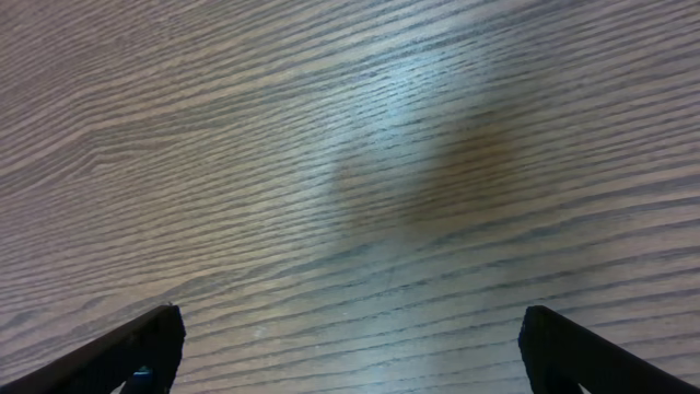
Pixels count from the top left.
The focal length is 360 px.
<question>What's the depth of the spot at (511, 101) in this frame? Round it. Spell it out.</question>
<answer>six inches</answer>
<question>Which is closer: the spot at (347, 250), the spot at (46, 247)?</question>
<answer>the spot at (347, 250)</answer>
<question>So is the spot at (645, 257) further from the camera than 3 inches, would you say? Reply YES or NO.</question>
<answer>YES</answer>
